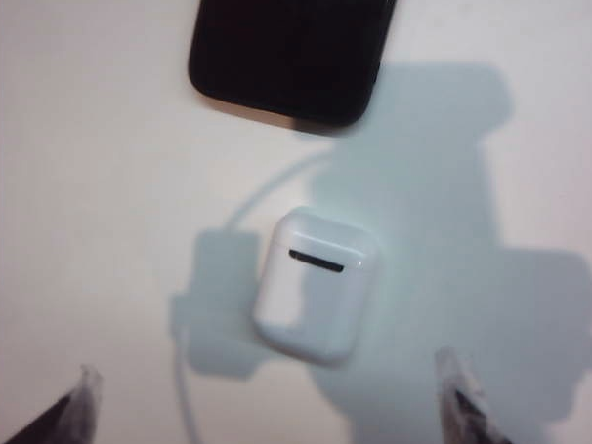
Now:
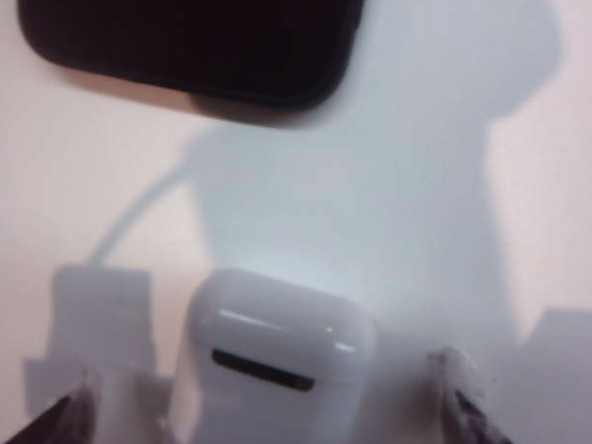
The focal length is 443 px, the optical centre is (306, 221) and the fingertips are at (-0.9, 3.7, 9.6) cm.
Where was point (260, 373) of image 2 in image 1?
[313, 264]
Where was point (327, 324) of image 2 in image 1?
[351, 239]
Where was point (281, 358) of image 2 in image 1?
[325, 255]
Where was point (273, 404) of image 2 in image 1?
[319, 281]
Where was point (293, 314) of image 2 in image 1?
[333, 234]
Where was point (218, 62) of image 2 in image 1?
[301, 98]
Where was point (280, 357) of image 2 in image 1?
[325, 254]
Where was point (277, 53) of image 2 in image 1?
[333, 93]
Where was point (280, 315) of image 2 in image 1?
[326, 234]
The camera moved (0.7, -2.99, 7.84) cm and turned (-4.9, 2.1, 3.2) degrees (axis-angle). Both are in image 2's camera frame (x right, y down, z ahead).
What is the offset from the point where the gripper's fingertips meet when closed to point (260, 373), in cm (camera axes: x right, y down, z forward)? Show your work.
Match in image 1: (313, 264)
Lens distortion: small
Without the rotation = (313, 264) rotated by (4.9, -2.1, -3.2) degrees = (298, 226)
Parallax in y = 226 - 373 = -147 px
Pixels from centre = 226 - 221 = 5 px
Depth = (focal length × move down - pixels from centre × move ahead) / parallax = (443 × (-2.99) - 5 × 7.84) / (-147) = (-1324.57 - 39.2) / (-147) = -1363.77 / (-147) = 9.3 cm
Right of the camera = (x - centre x) × depth / focal length = (260 - 306) × 9.3 / 443 = -1.0 cm
Down from the camera = (y - centre y) × depth / focal length = (373 - 221) × 9.3 / 443 = 3.2 cm
Offset = (right, down, depth) - fingertips = (-1.0, 3.2, 9.3) - (-0.9, 3.7, 9.6) = (-0.1, -0.5, -0.3) cm
Between the fingers? yes
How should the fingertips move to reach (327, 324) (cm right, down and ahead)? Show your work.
Match in image 1: (351, 239)
Lens distortion: small
Without the rotation = (351, 239) rotated by (4.9, -2.1, -3.2) degrees = (335, 199)
Parallax in y = 199 - 324 = -125 px
Pixels from centre = 199 - 221 = -22 px
Depth = (focal length × move down - pixels from centre × move ahead) / parallax = (443 × (-2.99) - (-22) × 7.84) / (-125) = (-1324.57 - (-172.48)) / (-125) = -1152.09 / (-125) = 9.2 cm
Right of the camera = (x - centre x) × depth / focal length = (327 - 306) × 9.2 / 443 = 0.4 cm
Down from the camera = (y - centre y) × depth / focal length = (324 - 221) × 9.2 / 443 = 2.1 cm
Offset = (right, down, depth) - fingertips = (0.4, 2.1, 9.2) - (-0.9, 3.7, 9.6) = (1.3, -1.6, -0.4) cm
Between the fingers? maybe
